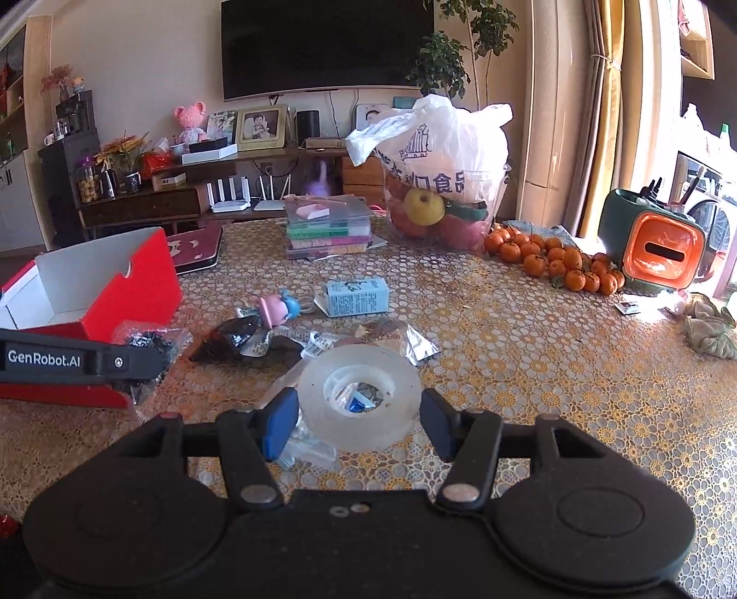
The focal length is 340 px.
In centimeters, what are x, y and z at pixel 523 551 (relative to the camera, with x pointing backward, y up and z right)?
(-4.0, -3.6, 2.5)

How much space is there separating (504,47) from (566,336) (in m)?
1.665

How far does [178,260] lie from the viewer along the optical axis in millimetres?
512

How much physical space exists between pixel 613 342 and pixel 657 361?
0.236 feet

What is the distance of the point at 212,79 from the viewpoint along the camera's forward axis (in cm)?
161.0

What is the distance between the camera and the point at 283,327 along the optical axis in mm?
373

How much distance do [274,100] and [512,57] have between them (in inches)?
53.68

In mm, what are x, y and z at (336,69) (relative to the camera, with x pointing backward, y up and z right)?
(-1528, 1350, -138)

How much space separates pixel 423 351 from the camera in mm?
336

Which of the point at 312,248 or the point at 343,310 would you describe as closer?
the point at 343,310

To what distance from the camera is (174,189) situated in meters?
1.713

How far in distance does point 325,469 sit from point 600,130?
5.119ft

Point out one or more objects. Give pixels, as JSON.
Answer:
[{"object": "translucent tape roll", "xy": [359, 398]}]

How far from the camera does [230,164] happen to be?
1.763 metres

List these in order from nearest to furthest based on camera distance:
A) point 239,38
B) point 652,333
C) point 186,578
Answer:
point 186,578
point 652,333
point 239,38

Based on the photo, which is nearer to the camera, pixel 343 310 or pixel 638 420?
pixel 638 420

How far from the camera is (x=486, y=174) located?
468mm

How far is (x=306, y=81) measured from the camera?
1.581 m
